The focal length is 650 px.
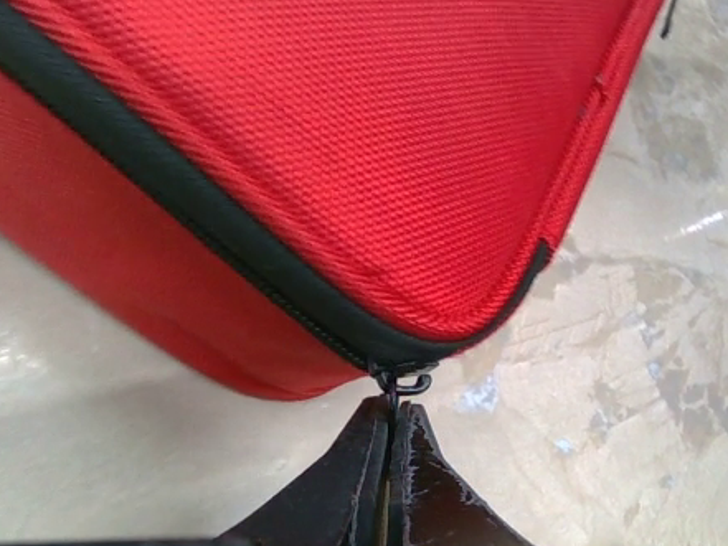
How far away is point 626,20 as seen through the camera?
194mm

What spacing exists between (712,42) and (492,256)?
1.268ft

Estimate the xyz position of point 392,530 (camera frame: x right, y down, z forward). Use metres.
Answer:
(0.003, 0.032, 0.078)

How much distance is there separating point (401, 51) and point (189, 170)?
0.164 feet

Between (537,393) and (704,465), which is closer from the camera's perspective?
(537,393)

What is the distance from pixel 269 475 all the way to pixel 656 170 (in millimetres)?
266

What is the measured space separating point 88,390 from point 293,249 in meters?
0.106

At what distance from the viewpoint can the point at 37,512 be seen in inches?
6.56

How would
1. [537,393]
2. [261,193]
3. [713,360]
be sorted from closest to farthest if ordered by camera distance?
[261,193], [537,393], [713,360]

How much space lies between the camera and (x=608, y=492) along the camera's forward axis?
0.262 m

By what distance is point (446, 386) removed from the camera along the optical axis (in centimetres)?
23.7

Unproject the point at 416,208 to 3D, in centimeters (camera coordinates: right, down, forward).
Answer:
(1.0, -1.2, 11.7)

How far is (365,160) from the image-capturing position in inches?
4.45

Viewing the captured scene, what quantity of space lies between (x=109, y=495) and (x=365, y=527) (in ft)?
0.391

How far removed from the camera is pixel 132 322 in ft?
0.606

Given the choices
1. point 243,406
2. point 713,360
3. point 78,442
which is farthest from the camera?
point 713,360

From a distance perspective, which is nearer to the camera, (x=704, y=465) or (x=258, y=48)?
(x=258, y=48)

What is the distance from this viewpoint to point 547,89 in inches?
6.04

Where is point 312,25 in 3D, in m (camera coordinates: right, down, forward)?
(-0.009, -0.043, 0.115)

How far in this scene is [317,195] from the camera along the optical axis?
0.106 metres

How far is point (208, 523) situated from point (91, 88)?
0.132 meters

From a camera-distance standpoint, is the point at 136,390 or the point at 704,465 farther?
the point at 704,465

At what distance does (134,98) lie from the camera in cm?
9.7
